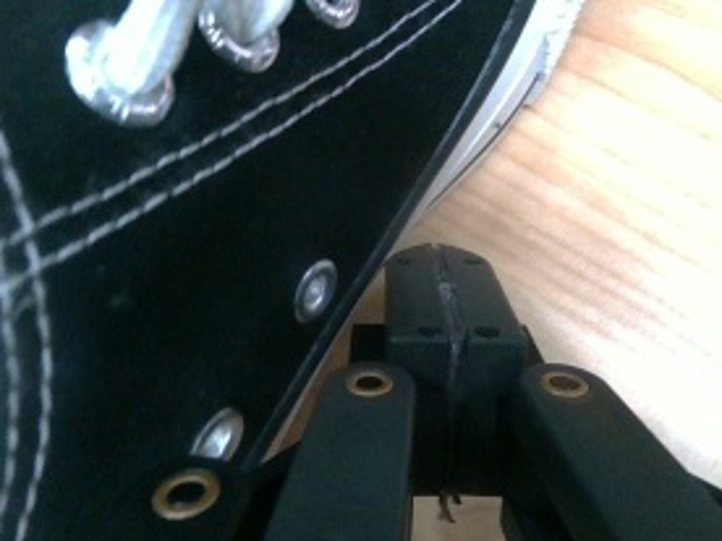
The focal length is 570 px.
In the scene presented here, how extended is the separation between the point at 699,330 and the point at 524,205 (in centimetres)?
4.2

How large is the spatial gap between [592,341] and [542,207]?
3.0 centimetres

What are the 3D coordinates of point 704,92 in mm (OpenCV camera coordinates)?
(80, -41, 129)

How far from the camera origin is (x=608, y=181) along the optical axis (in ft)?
0.401

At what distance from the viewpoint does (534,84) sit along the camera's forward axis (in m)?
0.128

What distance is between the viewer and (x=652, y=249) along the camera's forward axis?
0.116 metres

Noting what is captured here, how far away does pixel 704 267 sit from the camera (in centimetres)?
11.4

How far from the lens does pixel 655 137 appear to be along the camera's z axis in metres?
0.126

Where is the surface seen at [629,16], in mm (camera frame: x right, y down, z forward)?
(67, -63, 139)

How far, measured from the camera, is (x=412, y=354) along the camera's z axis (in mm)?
76

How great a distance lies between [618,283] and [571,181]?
2.5cm

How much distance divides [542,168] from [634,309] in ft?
0.118

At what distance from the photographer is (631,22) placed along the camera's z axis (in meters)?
0.138

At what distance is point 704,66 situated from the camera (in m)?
0.132

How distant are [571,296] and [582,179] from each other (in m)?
0.028

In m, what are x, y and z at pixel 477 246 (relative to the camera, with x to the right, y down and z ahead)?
(0.024, -0.005, 0.118)

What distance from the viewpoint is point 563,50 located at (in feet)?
0.443
